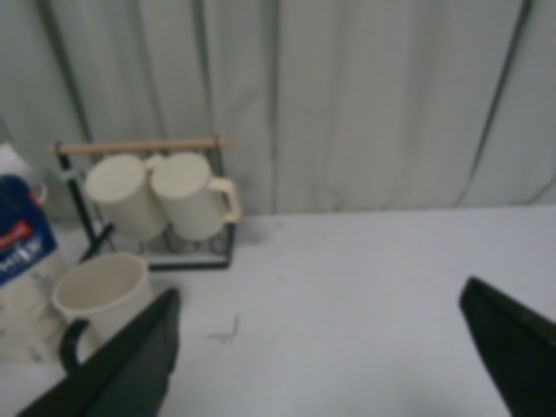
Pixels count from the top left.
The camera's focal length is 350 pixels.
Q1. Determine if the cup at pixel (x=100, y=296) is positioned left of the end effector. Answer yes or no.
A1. yes

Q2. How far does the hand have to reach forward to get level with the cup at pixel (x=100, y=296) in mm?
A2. around 229 mm

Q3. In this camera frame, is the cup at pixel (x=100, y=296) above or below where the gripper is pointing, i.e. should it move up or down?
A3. down

